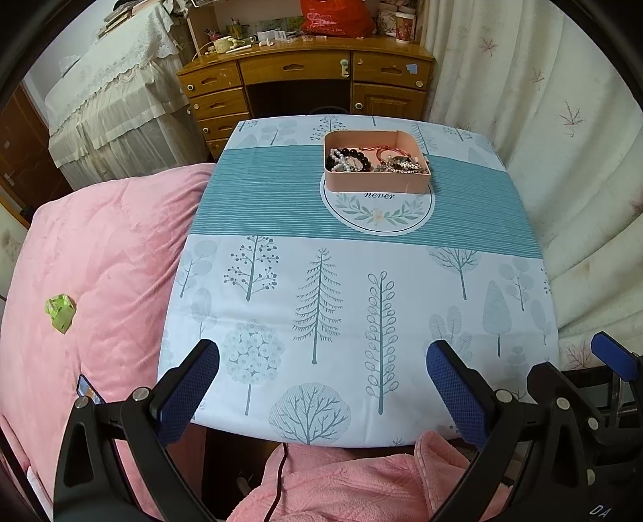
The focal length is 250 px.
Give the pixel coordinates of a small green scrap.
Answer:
(60, 311)

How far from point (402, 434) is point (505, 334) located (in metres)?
0.21

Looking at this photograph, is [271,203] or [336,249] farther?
[271,203]

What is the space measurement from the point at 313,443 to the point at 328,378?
0.291 feet

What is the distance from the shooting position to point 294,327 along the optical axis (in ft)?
1.05

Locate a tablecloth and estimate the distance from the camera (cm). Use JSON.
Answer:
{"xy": [362, 290], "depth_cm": 33.6}

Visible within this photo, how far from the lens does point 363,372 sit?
11.44 inches

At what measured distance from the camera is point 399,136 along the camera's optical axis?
0.42 meters

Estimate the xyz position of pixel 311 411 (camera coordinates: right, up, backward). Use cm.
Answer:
(-1.1, -17.4, -27.4)

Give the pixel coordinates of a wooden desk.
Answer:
(305,80)

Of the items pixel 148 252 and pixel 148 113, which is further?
pixel 148 113

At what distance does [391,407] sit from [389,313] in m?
0.13

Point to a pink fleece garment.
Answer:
(341, 481)

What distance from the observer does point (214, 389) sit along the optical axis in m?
0.29

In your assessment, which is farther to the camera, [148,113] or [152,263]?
[148,113]

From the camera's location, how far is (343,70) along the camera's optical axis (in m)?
0.78

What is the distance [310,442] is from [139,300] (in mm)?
514

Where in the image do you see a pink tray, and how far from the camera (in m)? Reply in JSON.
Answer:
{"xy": [375, 182], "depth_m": 0.383}

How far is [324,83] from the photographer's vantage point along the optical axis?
1.09 meters

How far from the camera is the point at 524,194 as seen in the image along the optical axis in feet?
1.26

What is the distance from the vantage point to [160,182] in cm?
65.0

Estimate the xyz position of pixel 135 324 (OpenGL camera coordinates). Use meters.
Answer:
(-0.446, -0.125, -0.466)

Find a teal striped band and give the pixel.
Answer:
(261, 200)
